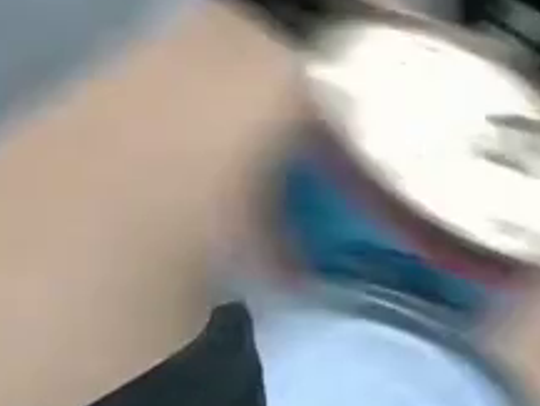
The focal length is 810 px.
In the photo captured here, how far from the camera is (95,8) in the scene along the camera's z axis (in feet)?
5.628

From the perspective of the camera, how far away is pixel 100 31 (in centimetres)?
168.0

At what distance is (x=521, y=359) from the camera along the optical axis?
494 millimetres

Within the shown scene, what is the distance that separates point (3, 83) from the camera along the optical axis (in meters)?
1.494

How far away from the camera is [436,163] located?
20.0 centimetres
